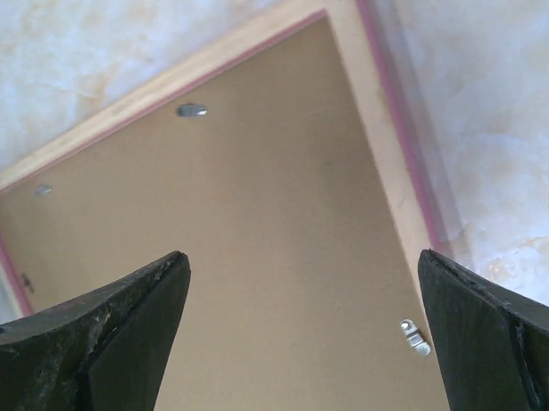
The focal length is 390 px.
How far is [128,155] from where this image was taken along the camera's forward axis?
31.6 centimetres

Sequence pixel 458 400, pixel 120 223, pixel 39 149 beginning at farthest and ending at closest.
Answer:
pixel 39 149 > pixel 120 223 > pixel 458 400

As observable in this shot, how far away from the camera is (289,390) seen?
288 millimetres

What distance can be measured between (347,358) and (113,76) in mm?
268

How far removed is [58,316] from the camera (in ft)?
0.291

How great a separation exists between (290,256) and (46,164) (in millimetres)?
257

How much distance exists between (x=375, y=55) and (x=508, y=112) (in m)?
0.074

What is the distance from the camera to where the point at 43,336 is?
0.074 meters

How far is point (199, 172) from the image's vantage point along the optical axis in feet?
0.927

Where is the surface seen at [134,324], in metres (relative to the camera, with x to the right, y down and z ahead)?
(-0.037, 0.032, 0.106)

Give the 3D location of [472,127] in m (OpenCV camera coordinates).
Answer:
(0.100, -0.040, 0.185)

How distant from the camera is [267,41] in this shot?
0.232 meters

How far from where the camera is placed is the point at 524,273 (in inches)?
7.38

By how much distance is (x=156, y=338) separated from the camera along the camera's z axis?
12.1 centimetres

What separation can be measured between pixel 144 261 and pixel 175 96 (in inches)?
5.61

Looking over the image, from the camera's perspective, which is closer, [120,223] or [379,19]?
[379,19]

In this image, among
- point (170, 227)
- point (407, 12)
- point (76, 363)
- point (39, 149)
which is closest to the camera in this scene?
point (76, 363)

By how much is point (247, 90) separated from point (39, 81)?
21.4cm

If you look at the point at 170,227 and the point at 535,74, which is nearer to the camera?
the point at 535,74

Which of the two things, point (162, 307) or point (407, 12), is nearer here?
point (162, 307)

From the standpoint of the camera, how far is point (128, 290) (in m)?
0.105

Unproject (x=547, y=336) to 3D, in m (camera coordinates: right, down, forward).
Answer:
(0.050, 0.024, 0.066)

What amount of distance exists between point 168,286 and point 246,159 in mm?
142
